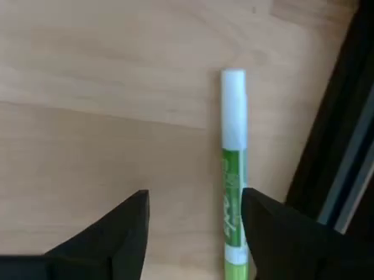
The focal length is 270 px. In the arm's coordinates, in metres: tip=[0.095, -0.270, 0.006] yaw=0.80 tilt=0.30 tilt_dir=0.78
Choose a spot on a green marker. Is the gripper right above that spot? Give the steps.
Green marker: pixel (233, 169)
Where the gripper would land: (178, 180)
Gap right in the picture ≈ 0.023 m
Gap up in the picture ≈ 0.006 m
Picture right, in the arm's axes = (cos(yaw), sin(yaw)) = (cos(0.80), sin(0.80)) = (0.697, 0.717)
Picture up, in the arm's axes = (-sin(yaw), cos(yaw)) = (-0.717, 0.697)
Move = gap right × picture right + gap up × picture up = 0.023 × (0.697, 0.717) + 0.006 × (-0.717, 0.697) = (0.012, 0.021) m
Target = tip + move = (0.095, -0.270) + (0.012, 0.021) = (0.107, -0.249) m
Length of the move = √(0.012² + 0.021²) = 0.024 m
Lined up (within 0.02 m)? 0.024 ≥ 0.02, so no
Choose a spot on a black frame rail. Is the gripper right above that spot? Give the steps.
Black frame rail: pixel (367, 135)
Where the gripper would land: (178, 180)
Gap right in the picture ≈ 0.086 m
Gap up in the picture ≈ 0.019 m
Picture right, in the arm's axes = (cos(yaw), sin(yaw)) = (cos(0.80), sin(0.80)) = (0.697, 0.717)
Picture up, in the arm's axes = (-sin(yaw), cos(yaw)) = (-0.717, 0.697)
Move = gap right × picture right + gap up × picture up = 0.086 × (0.697, 0.717) + 0.019 × (-0.717, 0.697) = (0.046, 0.075) m
Target = tip + move = (0.095, -0.270) + (0.046, 0.075) = (0.141, -0.195) m
Length of the move = √(0.046² + 0.075²) = 0.088 m
Lined up (within 0.02 m)? 0.088 ≥ 0.02, so no
